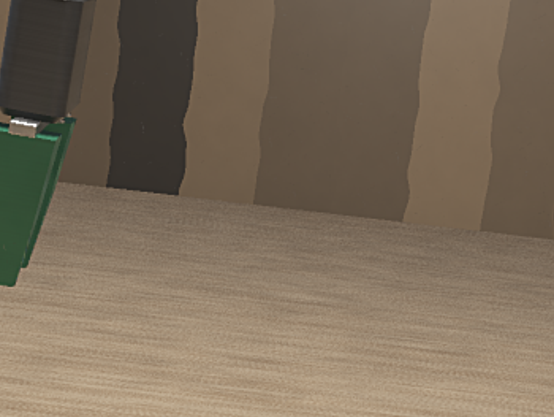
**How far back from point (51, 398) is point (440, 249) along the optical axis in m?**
roughly 1.60 m

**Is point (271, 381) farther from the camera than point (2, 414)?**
yes

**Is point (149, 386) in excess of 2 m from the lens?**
no

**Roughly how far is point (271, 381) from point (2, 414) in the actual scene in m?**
roughly 0.29 m

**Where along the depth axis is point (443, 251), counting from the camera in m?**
roughly 2.71 m

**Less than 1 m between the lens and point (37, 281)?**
no

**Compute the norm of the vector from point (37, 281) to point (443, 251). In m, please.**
roughly 1.11 m

